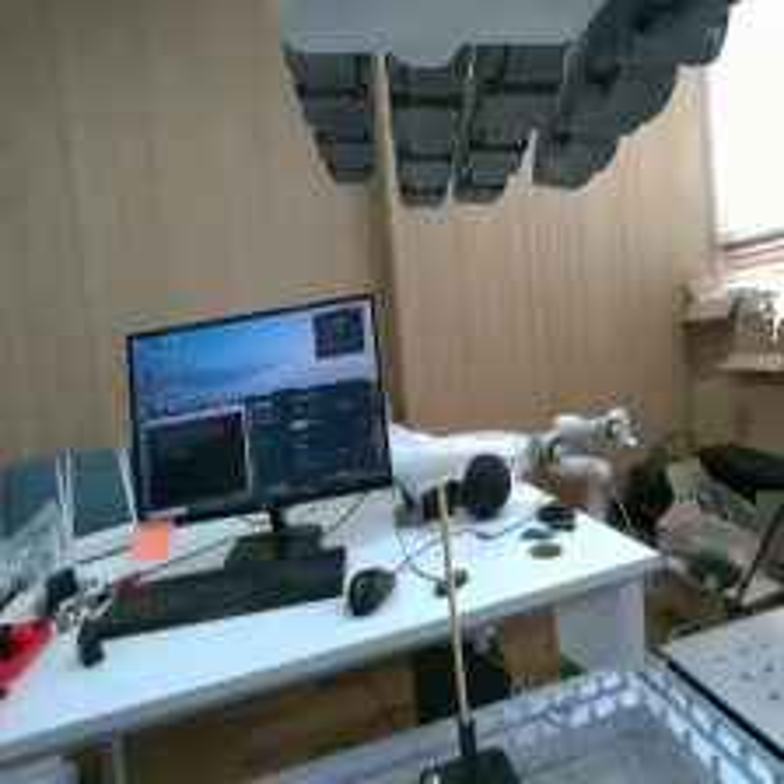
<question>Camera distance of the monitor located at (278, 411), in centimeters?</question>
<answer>roughly 104.0 centimeters</answer>
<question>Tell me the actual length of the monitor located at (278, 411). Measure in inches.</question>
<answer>roughly 21.0 inches</answer>
